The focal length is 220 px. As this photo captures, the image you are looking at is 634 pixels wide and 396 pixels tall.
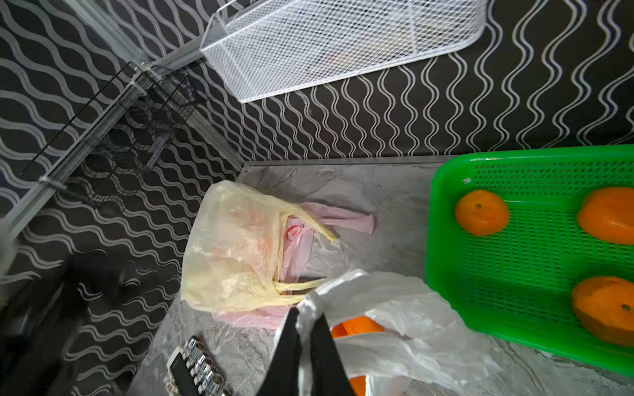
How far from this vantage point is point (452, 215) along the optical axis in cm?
42.2

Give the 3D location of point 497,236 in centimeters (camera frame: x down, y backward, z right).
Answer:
(7.2, -39.9, 34.2)

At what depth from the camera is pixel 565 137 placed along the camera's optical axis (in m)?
0.433

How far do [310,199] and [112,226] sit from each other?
0.539 m

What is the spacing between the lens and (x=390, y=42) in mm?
272

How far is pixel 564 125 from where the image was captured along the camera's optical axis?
417 millimetres

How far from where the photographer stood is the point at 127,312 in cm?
63.5

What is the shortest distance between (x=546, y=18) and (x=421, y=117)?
21.5 centimetres

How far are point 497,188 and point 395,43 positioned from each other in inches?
12.97

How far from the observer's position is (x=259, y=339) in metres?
0.497

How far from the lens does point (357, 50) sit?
0.960 feet

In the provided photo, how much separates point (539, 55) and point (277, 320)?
646 millimetres

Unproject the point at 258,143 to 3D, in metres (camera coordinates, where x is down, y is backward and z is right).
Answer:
(-0.169, -0.803, -0.177)

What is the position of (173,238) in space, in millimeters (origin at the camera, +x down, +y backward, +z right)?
(138, -735, -443)

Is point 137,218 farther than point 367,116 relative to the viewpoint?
Yes

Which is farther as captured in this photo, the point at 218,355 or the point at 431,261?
the point at 218,355

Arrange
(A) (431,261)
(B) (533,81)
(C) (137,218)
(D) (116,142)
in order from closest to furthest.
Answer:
(A) (431,261), (B) (533,81), (D) (116,142), (C) (137,218)

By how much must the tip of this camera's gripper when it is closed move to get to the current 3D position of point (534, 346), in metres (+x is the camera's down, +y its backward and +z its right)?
(0.112, -0.158, 0.259)

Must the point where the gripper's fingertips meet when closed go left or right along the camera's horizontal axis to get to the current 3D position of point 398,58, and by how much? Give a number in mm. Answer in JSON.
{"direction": "right", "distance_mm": 116}

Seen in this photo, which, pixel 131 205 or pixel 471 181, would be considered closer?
pixel 471 181

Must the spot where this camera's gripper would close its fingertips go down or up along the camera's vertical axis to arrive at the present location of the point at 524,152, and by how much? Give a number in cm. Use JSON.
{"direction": "up", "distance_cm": 11.3}

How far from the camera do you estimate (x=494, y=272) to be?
1.227ft

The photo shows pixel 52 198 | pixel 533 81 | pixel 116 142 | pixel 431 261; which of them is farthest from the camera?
pixel 116 142

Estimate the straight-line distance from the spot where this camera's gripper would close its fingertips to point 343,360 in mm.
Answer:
28

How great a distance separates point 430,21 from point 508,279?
1.253 ft

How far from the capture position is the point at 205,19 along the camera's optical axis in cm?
48.6

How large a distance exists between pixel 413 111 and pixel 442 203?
8.38 inches
